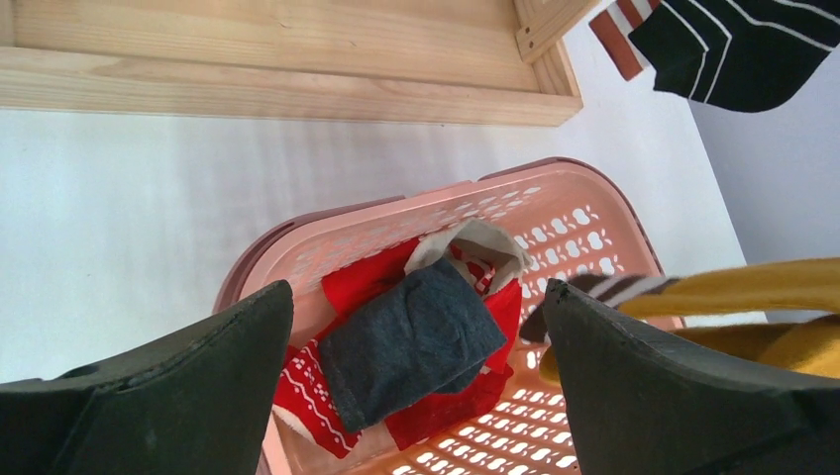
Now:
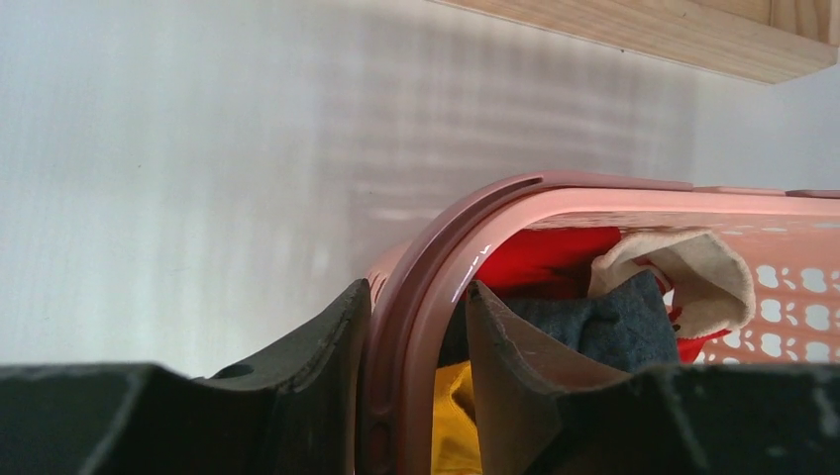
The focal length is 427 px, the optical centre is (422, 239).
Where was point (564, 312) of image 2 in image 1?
[410, 290]
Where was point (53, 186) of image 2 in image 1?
[15, 304]
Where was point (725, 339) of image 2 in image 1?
hidden
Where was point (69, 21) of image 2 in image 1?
[19, 183]
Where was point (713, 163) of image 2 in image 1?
hidden
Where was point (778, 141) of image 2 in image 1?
hidden
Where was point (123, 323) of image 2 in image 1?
hidden
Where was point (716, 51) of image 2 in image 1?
[503, 113]
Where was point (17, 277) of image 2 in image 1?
out of view
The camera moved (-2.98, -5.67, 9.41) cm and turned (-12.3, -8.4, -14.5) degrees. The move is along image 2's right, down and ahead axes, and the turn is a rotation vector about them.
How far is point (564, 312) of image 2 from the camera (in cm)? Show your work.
Same point in image 1: (410, 290)
Lens distortion: small
Without the rotation = (410, 290) rotated by (12.3, 8.4, 14.5) degrees = (472, 202)
Shift in y = 202 - 312 = -110 px
Pixels from centre = 202 - 239 = -37 px
Depth = (focal length * move down - pixels from centre * move ahead) / shift = (427 * (-5.67) - (-37) * 9.41) / (-110) = (-2421.09 - (-348.17)) / (-110) = -2072.92 / (-110) = 18.8 cm
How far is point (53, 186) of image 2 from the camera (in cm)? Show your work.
Same point in image 1: (15, 304)
Lens distortion: small
Without the rotation = (15, 304) rotated by (12.3, 8.4, 14.5) degrees = (123, 124)
Shift in x = 123 - 53 = 70 px
Pixels from centre = 123 - 422 = -299 px
Depth = (focal length * move right - pixels from centre * move ahead) / shift = (427 * (-2.98) - (-299) * 9.41) / 70 = (-1272.46 - (-2813.59)) / 70 = 1541.13 / 70 = 22.0 cm
